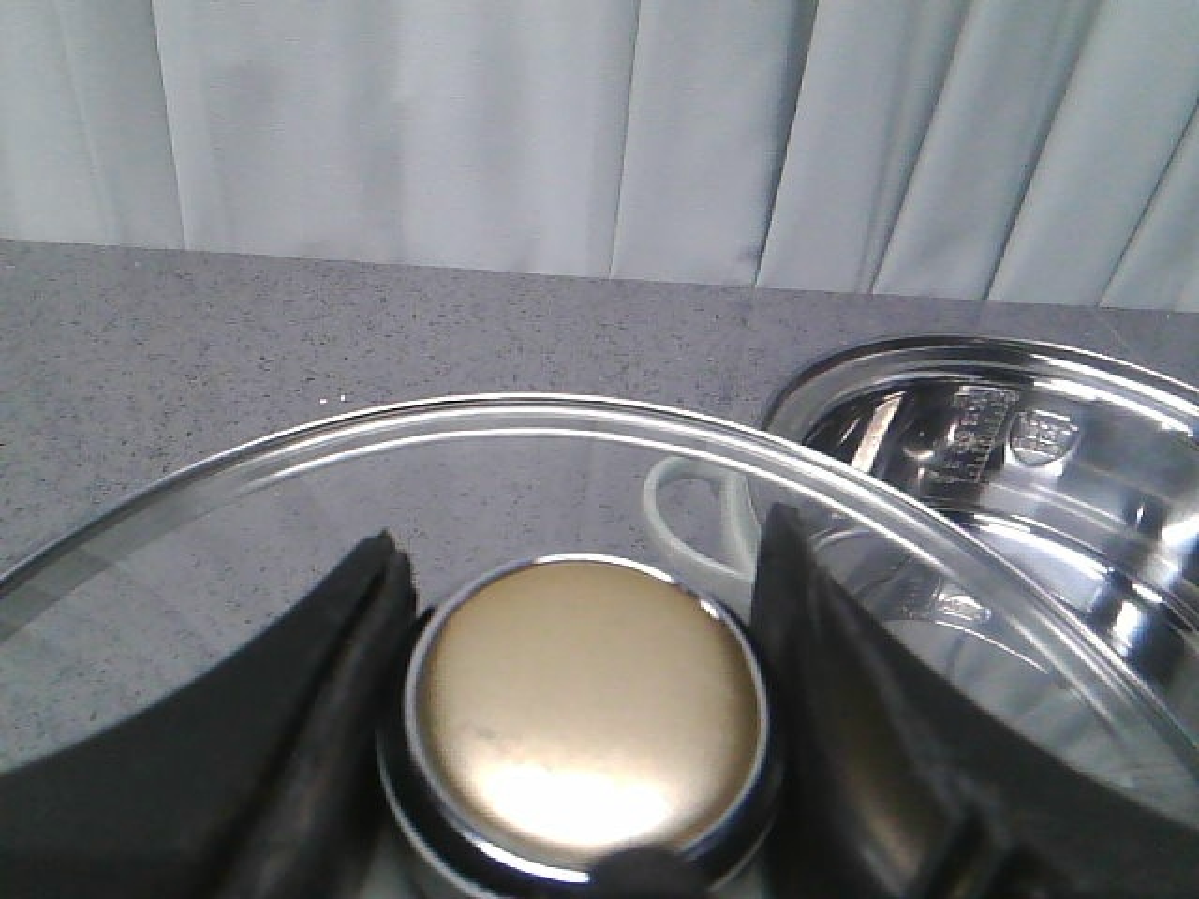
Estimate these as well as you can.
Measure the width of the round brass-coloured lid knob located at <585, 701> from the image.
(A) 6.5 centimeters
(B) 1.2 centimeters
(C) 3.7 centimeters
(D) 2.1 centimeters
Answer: C
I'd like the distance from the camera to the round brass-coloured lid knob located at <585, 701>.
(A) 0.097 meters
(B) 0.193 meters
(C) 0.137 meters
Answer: A
